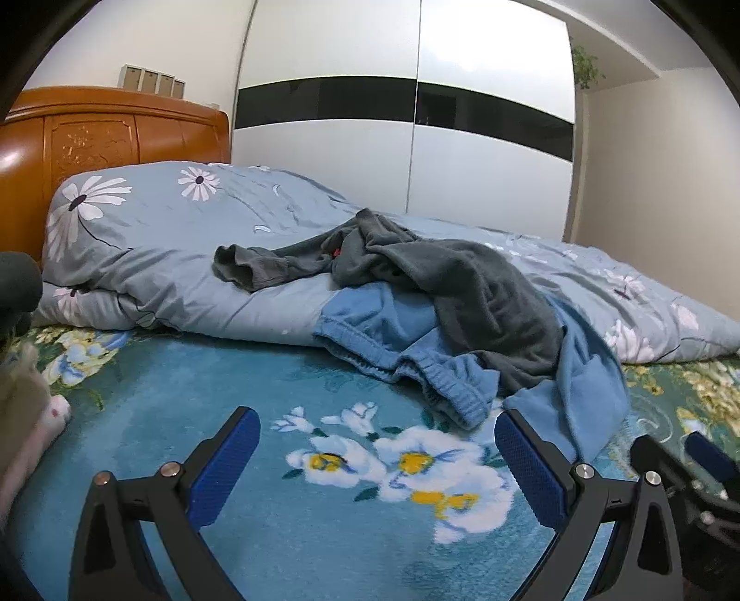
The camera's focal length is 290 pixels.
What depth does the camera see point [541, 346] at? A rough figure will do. 258mm
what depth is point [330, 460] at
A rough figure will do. 190mm
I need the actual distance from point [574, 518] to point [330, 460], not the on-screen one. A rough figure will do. 175mm
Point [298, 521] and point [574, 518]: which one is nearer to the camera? point [574, 518]
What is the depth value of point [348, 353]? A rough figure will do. 283mm
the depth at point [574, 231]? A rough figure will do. 2609mm
